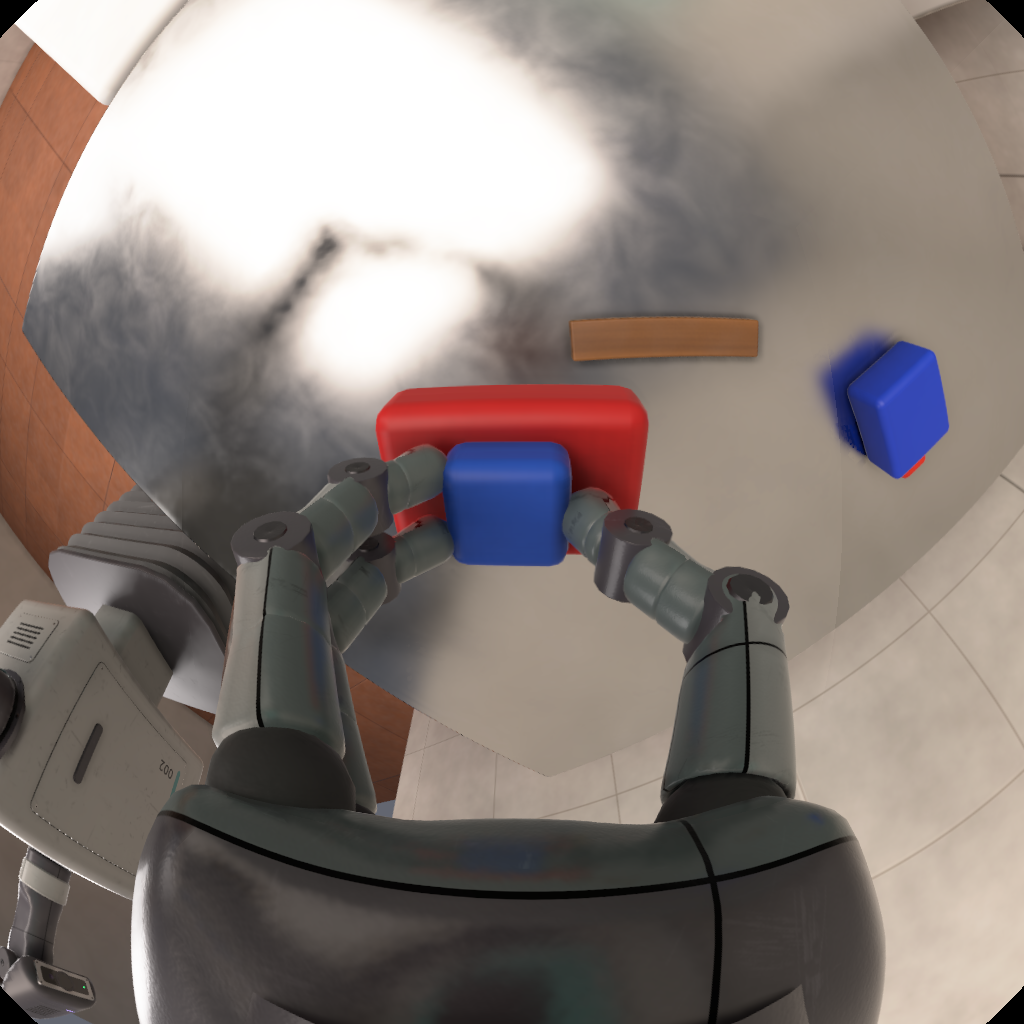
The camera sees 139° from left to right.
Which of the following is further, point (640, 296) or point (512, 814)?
point (512, 814)

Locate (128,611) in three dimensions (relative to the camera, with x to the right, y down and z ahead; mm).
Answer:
(-564, 146, 424)

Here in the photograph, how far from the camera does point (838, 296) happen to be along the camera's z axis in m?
0.234

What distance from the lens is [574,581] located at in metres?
0.374

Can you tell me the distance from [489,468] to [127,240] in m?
0.425

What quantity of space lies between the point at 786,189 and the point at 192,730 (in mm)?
3758

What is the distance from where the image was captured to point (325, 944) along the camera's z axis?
0.016 m

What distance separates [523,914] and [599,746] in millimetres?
607

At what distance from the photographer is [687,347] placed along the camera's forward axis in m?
0.258

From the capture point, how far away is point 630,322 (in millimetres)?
252

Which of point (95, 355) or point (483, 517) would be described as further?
point (95, 355)

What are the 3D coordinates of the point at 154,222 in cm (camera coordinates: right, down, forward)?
(-30.7, -24.9, 20.5)

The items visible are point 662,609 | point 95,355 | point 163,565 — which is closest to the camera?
point 662,609

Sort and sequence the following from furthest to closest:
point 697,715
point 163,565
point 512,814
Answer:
point 512,814 → point 163,565 → point 697,715

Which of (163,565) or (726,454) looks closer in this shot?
(726,454)

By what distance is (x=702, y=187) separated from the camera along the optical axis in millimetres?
208

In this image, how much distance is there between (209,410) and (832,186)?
55.1 centimetres

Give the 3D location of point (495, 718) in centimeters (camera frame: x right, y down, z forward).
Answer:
(-2.1, 26.2, 49.0)

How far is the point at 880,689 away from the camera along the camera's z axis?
399 millimetres

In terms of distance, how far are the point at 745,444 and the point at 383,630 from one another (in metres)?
0.386

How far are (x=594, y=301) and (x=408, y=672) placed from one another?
0.416 meters

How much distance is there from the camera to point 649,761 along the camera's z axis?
615 mm

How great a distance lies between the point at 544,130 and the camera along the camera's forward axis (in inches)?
7.69
